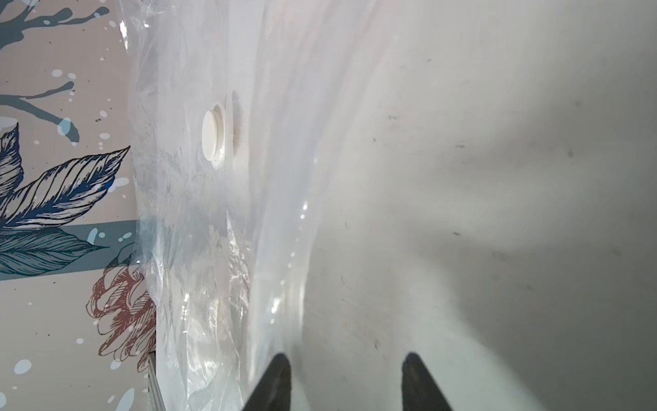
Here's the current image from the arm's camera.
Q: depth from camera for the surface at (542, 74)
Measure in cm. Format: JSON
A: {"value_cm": 8.5}
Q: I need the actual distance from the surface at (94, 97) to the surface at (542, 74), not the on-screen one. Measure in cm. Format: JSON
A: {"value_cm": 73.2}
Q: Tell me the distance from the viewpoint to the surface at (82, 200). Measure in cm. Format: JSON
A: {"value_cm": 63.0}
